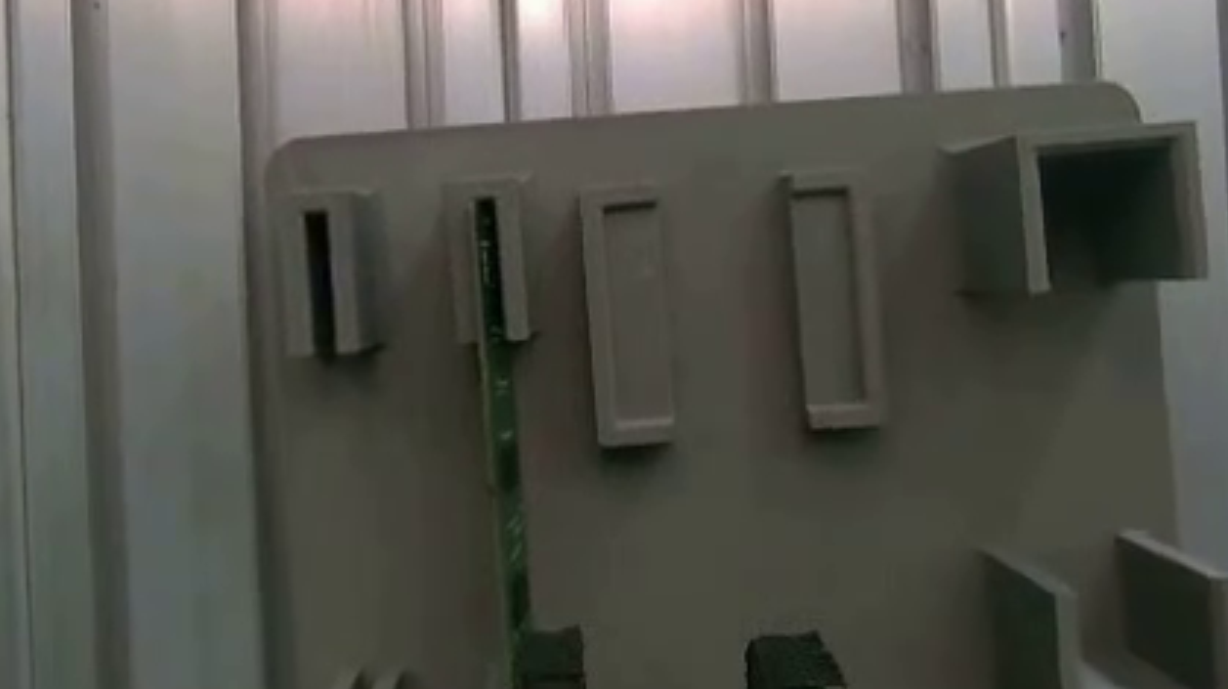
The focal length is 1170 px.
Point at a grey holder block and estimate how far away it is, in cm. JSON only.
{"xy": [1103, 238], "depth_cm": 26.6}
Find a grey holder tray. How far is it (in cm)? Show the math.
Location: (836, 365)
Opposite edges: (278, 546), (1170, 481)
Size in the image = √((1170 − 278)² + (546 − 481)²) = 894 px
Actual size ≈ 20.8 cm
Depth = focal length × actual size / size in the image = 1170 × 20.8 / 894 = 27.2 cm
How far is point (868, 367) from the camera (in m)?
0.258
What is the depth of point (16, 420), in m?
0.273
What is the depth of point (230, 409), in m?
0.274
